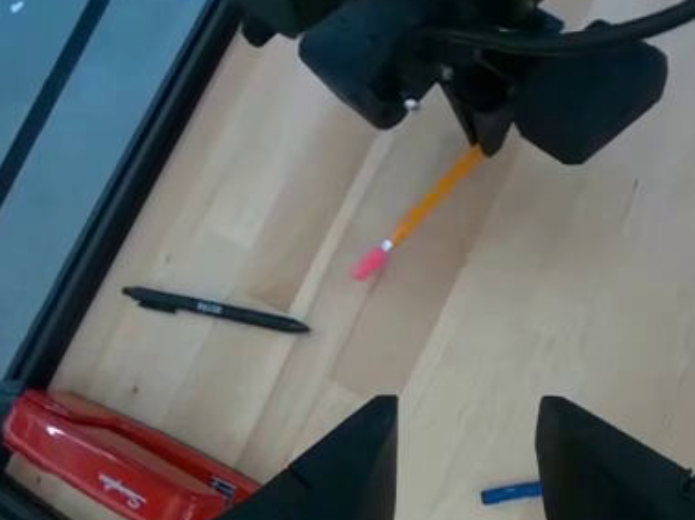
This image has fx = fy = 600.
**Judging by the photo, is the black pen @ <163, 301> left of the gripper fingertips or right of them?**
left

**From the camera's view, is the orange pencil @ <371, 262> positioned to the right of the gripper?**
nope

